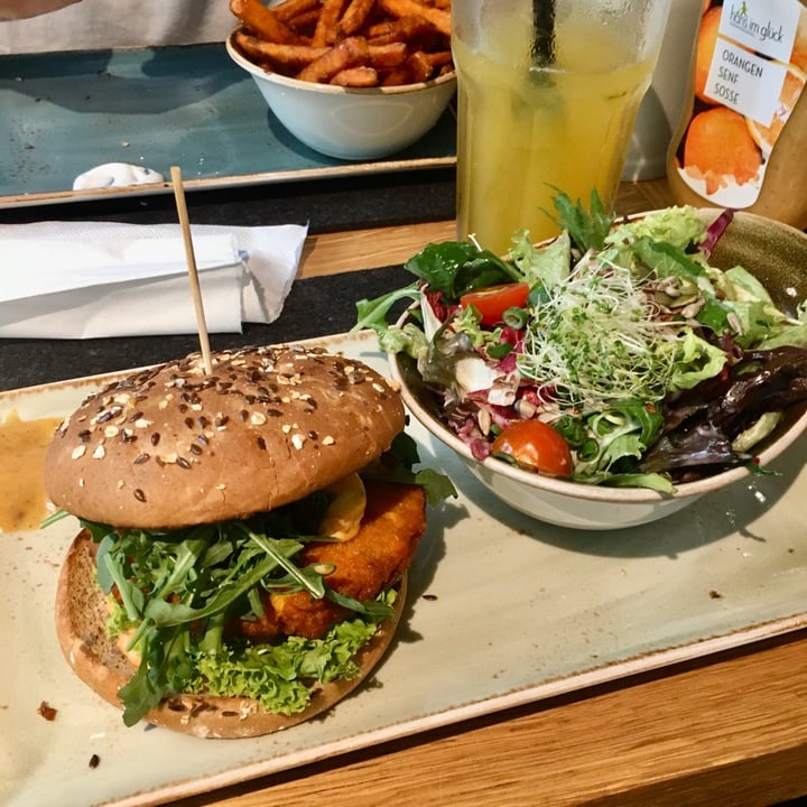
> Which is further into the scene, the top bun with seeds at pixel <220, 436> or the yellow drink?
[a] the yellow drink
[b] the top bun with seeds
a
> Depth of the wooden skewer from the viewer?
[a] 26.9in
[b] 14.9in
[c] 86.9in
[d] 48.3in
b
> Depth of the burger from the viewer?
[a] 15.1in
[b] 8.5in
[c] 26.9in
a
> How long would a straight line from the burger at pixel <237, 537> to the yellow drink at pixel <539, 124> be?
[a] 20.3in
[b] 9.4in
b
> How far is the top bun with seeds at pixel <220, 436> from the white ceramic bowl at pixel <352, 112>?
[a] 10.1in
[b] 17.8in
a
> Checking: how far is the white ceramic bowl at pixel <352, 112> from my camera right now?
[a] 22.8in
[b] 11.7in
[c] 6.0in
a
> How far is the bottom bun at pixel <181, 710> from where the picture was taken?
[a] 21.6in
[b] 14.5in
b
